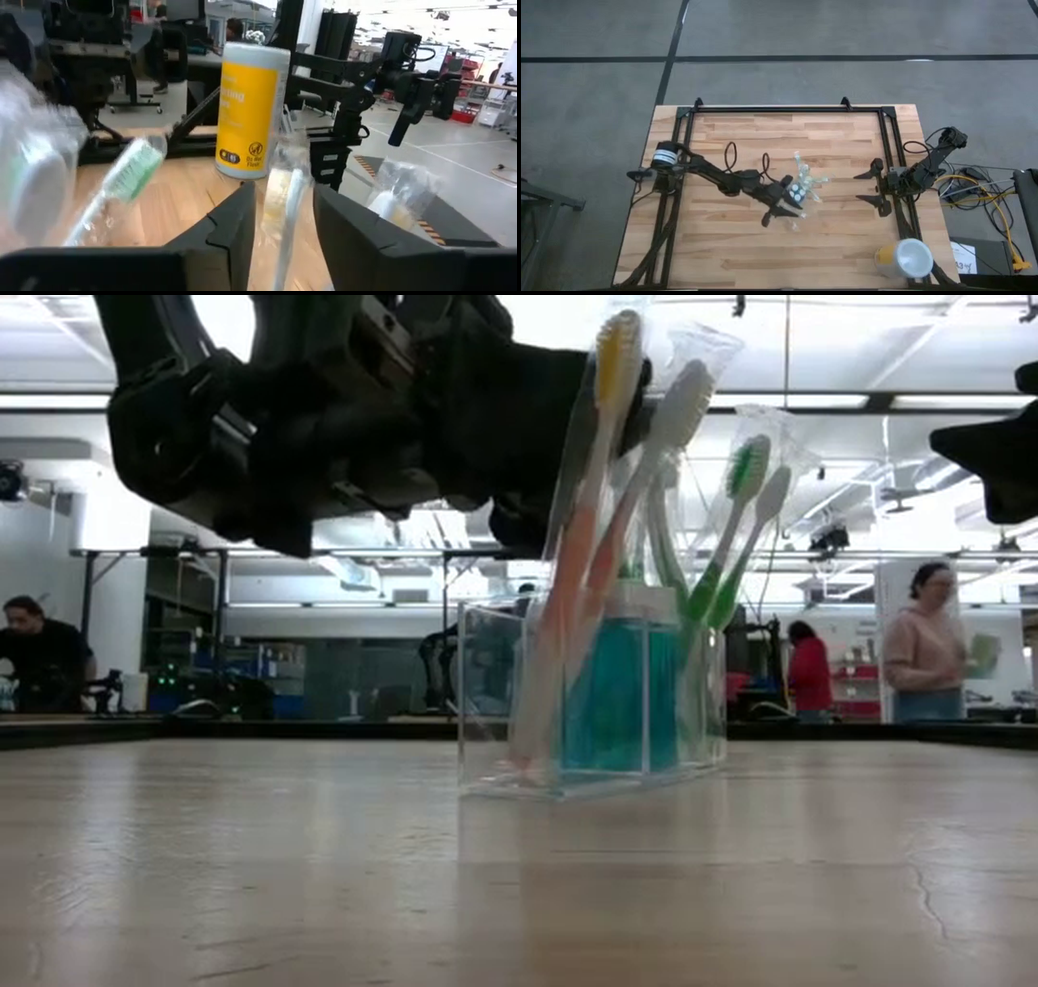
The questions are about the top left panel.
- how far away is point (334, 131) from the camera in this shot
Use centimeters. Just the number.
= 70.7
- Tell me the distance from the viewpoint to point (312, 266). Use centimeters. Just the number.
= 28.3
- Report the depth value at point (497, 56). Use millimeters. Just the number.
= 4550
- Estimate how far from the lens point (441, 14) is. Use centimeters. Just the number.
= 459.5
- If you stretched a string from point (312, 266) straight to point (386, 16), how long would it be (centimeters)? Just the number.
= 539.3
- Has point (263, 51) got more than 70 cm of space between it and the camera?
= No.
